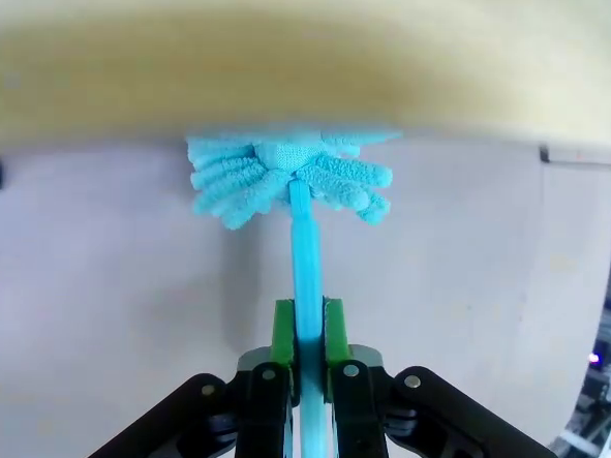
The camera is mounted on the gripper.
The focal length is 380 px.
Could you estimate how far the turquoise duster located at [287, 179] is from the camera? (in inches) 5.1 in
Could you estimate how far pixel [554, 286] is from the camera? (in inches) 12.7 in
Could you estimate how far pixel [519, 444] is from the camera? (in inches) 2.9 in
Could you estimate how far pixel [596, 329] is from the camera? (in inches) 15.7 in
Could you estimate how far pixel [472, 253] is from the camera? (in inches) 10.4 in
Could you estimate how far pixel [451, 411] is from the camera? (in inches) 3.4 in
